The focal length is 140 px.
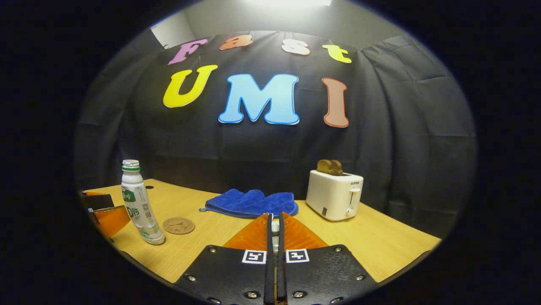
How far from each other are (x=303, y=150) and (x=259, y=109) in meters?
0.281

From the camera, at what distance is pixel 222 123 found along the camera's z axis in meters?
0.543

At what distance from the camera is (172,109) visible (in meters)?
0.520

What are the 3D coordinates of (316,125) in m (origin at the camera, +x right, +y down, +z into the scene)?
(0.203, -0.157, 0.583)

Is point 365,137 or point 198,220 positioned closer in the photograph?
point 198,220

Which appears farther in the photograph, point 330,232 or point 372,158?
point 372,158

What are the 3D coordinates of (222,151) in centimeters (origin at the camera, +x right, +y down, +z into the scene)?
(-21.0, -1.9, 54.7)

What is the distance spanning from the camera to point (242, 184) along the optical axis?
0.563 m

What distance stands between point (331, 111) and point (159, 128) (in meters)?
0.901

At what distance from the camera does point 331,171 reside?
41.1 cm

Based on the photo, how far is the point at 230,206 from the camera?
38.6 centimetres

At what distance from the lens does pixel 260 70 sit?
570 mm

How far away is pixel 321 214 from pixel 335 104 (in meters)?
0.588

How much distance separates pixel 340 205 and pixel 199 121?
0.654m

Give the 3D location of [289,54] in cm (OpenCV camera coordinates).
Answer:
(10.7, -71.1, 60.3)

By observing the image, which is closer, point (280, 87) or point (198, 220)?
point (198, 220)

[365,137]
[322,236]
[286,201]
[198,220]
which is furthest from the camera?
[365,137]

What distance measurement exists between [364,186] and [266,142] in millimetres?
538

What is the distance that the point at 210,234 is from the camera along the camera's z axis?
0.785 ft

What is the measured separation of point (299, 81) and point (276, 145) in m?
0.403

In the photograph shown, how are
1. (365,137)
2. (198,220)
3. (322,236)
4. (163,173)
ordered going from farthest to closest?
(365,137)
(163,173)
(198,220)
(322,236)

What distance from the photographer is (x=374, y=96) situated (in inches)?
21.54

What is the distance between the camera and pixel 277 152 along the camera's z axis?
0.567 meters
